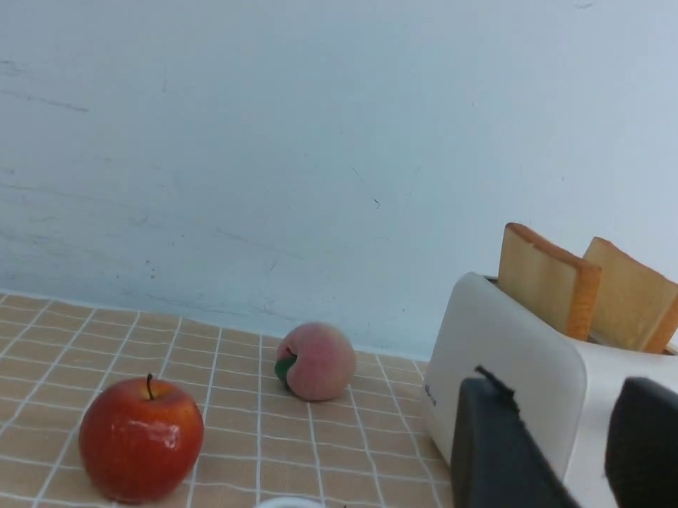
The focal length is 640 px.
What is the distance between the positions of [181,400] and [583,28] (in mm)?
597

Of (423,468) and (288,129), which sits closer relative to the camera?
(423,468)

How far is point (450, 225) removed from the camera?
0.783 metres

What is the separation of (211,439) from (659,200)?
614mm

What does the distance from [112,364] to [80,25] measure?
0.352 m

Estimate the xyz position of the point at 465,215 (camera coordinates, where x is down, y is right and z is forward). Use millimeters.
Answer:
(-47, 153, 781)

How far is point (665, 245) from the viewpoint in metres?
0.821

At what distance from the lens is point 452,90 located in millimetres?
728

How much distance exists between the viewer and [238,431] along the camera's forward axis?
20.84 inches

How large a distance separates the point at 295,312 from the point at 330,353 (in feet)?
0.629

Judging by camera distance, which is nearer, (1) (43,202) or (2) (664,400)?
(2) (664,400)

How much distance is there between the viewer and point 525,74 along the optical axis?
73.2cm

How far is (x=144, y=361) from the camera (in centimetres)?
60.4

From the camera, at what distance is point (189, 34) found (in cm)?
67.2

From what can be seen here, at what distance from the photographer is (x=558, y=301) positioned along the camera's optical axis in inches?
17.82

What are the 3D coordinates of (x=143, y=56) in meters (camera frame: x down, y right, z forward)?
(-0.210, -0.207, 0.674)

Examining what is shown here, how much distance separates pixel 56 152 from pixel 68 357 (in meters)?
0.252

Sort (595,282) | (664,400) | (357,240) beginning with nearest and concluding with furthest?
(664,400) → (595,282) → (357,240)

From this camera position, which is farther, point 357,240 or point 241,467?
point 357,240

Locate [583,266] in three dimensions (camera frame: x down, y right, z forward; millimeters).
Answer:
(8, 164, 438)

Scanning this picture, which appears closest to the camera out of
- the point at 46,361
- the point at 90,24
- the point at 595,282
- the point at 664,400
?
the point at 664,400

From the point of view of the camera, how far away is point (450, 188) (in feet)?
2.519
